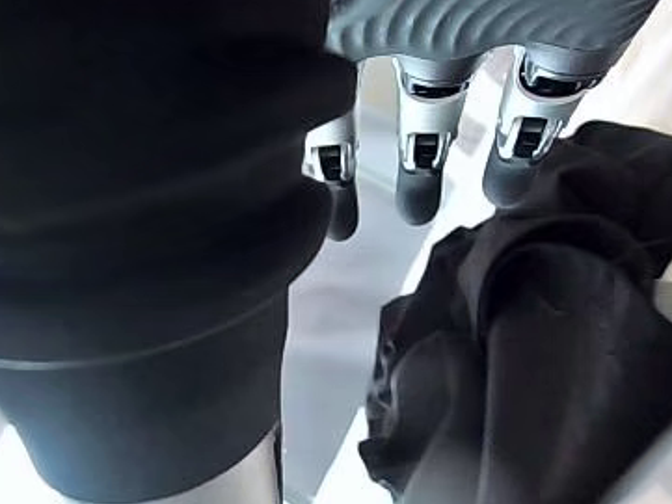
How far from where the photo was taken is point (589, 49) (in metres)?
0.099

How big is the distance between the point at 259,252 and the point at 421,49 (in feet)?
0.200

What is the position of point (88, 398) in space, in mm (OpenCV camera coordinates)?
(-28, 16, 63)

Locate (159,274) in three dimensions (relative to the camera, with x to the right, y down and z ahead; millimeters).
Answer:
(-17, 2, 55)

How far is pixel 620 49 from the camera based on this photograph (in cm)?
10.1

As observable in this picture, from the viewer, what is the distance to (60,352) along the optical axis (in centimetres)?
5.7

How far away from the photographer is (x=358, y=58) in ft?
0.333

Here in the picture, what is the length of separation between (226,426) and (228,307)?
0.018m

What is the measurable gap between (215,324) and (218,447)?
1.9 centimetres

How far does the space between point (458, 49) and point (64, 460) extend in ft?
0.293

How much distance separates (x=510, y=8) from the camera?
9.0 cm

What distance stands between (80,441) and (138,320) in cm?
2.0

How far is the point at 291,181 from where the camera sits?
0.064 m

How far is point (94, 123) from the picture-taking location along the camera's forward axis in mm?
48

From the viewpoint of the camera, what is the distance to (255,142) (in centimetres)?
5.6

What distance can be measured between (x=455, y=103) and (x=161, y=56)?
0.122 metres

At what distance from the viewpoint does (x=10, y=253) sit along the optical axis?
0.054m

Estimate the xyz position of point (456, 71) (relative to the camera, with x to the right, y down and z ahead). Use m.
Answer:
(0.030, -0.045, 0.139)
